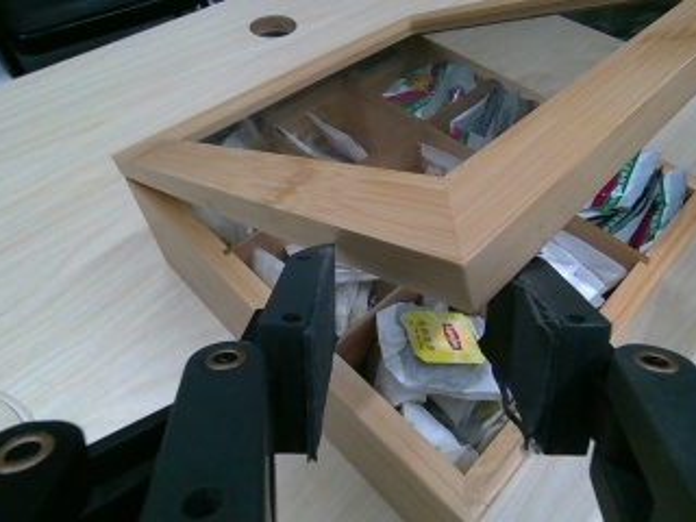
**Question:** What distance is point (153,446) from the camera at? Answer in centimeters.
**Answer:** 6.7 cm

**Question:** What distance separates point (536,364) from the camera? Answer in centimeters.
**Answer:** 7.6 cm

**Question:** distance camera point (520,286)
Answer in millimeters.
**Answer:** 83 mm

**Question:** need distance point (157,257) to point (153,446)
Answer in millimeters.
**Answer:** 267 mm

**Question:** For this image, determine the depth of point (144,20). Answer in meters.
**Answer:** 1.046 m

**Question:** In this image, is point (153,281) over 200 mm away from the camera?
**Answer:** Yes

